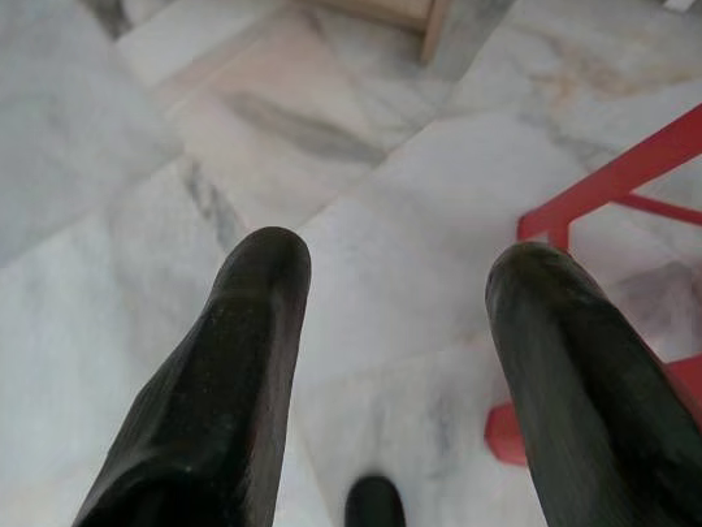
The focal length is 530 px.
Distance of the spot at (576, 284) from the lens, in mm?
~81 millimetres

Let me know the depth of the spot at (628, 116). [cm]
~81.1 centimetres

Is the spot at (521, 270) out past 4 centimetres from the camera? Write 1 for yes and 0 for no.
1

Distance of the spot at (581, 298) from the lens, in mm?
~76 millimetres

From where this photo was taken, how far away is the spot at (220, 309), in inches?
~2.9 inches

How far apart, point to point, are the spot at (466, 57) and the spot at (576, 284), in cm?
~83.2 centimetres

